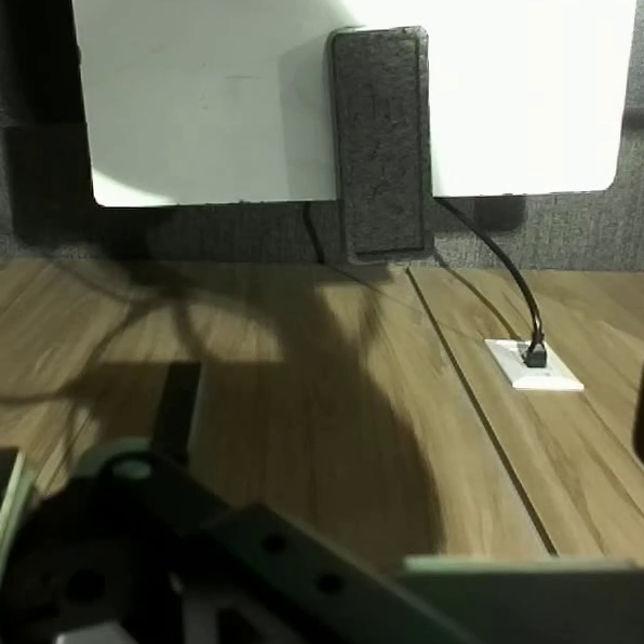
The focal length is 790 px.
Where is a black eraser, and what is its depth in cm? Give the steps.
Location: (384, 134)
Endpoints: (377, 29), (385, 262)
Span in the image = √((385 - 377)² + (262 - 29)²) = 233 px
Actual span ≈ 12.6 cm
Distance = focal length × actual span / span in the image = 790 × 12.6 / 233 = 42.7 cm
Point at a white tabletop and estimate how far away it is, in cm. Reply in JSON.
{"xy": [200, 122], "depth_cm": 45.2}
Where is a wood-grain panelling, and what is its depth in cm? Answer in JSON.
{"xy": [340, 371], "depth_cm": 100.2}
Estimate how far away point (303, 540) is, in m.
0.090
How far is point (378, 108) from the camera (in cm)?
43.2
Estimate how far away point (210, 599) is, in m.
0.093
